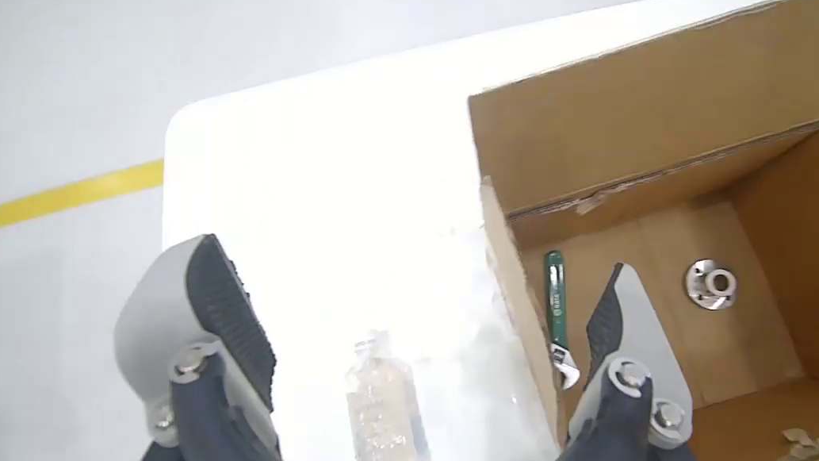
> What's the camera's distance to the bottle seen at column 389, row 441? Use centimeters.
41.1cm
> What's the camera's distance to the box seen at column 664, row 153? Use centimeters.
28.6cm
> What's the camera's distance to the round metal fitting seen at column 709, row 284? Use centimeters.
40.3cm
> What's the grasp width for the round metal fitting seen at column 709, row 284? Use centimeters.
5.8cm
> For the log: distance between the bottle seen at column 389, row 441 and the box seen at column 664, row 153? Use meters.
0.382m
